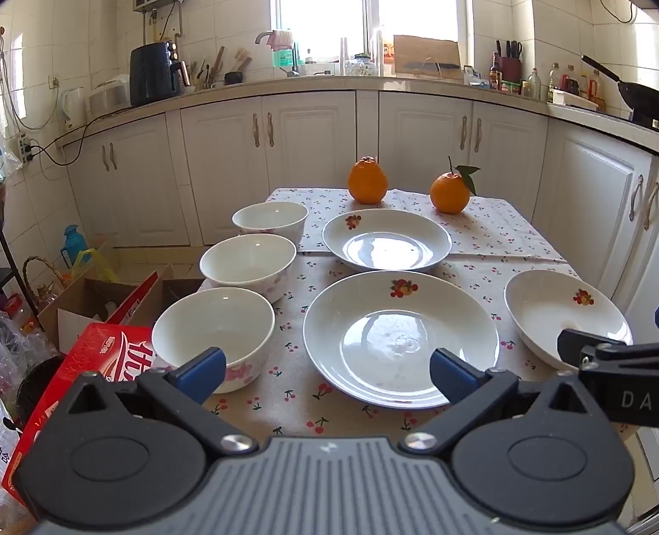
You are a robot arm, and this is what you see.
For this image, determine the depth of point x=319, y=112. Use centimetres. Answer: The camera is 111.9 centimeters from point x=319, y=112.
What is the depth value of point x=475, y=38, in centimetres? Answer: Depth: 123.6 centimeters.
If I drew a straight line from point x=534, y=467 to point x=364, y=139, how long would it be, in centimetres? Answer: approx 125.4 centimeters
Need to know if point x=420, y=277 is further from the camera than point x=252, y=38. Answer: No
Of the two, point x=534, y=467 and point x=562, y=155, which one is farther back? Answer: Point x=562, y=155 lies farther out.
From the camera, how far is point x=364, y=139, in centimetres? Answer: I'd estimate 116.5 centimeters.
